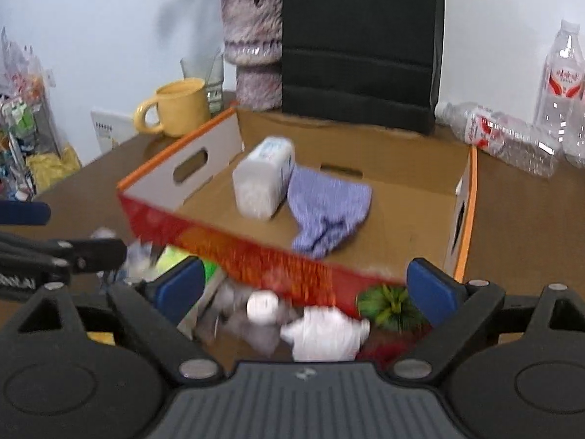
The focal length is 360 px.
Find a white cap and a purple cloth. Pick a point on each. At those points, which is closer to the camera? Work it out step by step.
White cap: pixel (264, 303), depth ≈ 29.2 cm
Purple cloth: pixel (326, 202), depth ≈ 40.0 cm
Comparison: 29.2 < 40.0
Answer: white cap
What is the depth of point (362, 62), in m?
0.532
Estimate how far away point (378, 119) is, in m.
0.560
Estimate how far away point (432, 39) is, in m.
0.456
